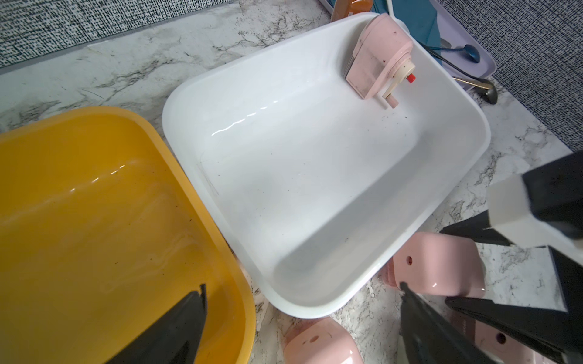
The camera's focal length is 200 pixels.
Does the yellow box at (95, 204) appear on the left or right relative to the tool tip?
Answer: left
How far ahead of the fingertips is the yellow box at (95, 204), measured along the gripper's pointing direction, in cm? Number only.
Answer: 11.8
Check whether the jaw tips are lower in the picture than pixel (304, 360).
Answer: no
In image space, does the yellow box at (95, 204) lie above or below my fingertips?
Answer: above
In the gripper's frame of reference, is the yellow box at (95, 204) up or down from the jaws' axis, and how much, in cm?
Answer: 2.5 down
